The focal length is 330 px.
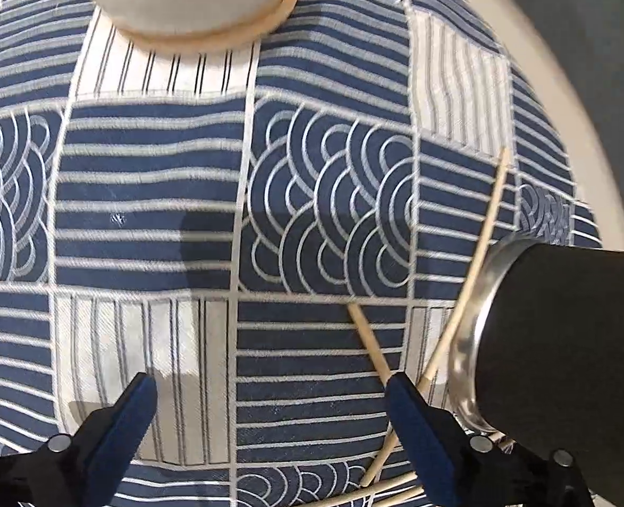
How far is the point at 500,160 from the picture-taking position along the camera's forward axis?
0.153 metres

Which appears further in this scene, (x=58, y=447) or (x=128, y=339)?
(x=128, y=339)

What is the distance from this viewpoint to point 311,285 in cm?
12.6

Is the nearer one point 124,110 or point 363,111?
point 124,110

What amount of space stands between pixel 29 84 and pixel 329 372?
184 mm

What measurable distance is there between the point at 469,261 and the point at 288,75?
0.383 feet

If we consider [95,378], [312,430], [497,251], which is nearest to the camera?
[95,378]

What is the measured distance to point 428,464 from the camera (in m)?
0.072

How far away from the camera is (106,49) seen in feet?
0.321

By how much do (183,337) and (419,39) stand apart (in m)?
0.179

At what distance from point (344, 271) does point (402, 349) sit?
0.153 ft

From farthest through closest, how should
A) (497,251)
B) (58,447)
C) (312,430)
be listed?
(497,251) > (312,430) > (58,447)

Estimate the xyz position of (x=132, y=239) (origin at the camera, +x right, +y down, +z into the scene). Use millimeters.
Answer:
(-65, -6, 106)

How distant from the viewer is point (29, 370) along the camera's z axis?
3.63 inches

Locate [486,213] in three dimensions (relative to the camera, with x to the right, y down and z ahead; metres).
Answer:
(0.090, -0.022, 0.151)

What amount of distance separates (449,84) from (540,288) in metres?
0.107

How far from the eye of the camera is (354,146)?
129 mm

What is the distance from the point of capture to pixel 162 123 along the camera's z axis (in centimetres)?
10.7

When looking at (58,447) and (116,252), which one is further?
(116,252)

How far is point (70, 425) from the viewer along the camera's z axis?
97mm

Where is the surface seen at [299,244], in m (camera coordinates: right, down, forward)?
(-0.005, -0.003, 0.124)

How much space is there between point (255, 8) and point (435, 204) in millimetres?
110

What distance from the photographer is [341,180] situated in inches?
5.02
